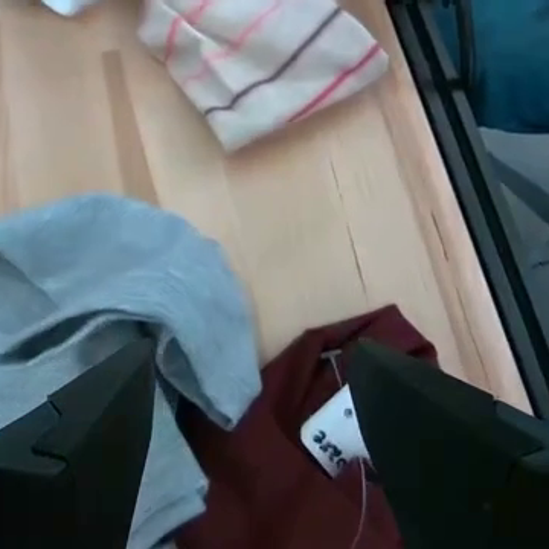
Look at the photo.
Measured from the fingertips in the gripper frame, the maroon garment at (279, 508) lies 1.3 cm right, 6.3 cm down and 2.1 cm forward.
